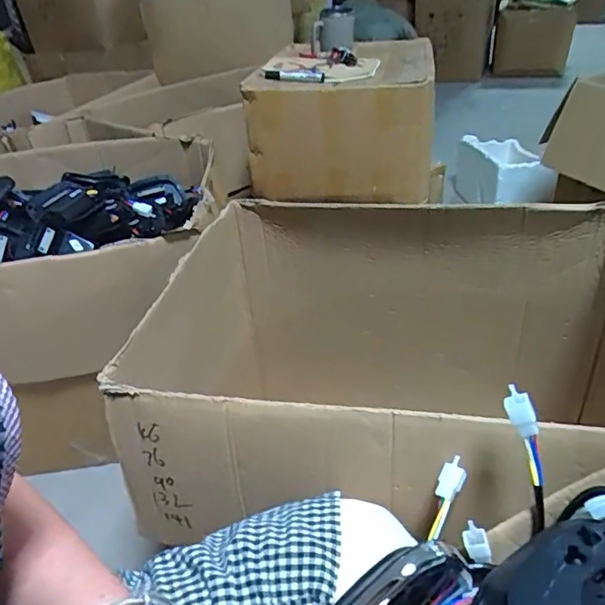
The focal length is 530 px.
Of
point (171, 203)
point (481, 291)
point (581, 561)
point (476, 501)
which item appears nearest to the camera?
point (581, 561)

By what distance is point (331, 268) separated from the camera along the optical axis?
94.0 centimetres

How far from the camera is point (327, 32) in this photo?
139.2 centimetres

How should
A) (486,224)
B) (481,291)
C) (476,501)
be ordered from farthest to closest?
(481,291) → (486,224) → (476,501)

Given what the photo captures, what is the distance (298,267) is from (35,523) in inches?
26.70

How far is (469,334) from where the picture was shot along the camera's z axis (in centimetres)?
94.0

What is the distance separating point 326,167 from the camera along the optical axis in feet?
3.702

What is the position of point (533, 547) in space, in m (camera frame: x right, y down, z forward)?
(0.160, 0.170, 0.371)

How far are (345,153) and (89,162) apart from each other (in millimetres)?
661

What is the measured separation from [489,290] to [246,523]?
1.977 feet

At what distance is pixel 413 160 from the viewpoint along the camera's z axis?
1.111 meters

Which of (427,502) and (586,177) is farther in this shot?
(586,177)

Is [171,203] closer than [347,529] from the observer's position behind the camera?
No

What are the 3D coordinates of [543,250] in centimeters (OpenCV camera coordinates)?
(37.1, -8.0, 82.2)

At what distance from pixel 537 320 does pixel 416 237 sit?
252 mm

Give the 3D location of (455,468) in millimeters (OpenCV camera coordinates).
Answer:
(133, 144, 465)

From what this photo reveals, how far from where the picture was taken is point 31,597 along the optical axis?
289 millimetres

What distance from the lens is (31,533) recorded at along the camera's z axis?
314mm

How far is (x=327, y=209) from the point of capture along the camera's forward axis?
34.03 inches

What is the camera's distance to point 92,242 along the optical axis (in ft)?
2.937

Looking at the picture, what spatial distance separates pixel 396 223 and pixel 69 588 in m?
0.692

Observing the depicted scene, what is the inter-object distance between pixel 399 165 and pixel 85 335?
69.5 cm

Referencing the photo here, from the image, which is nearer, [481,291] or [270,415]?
[270,415]
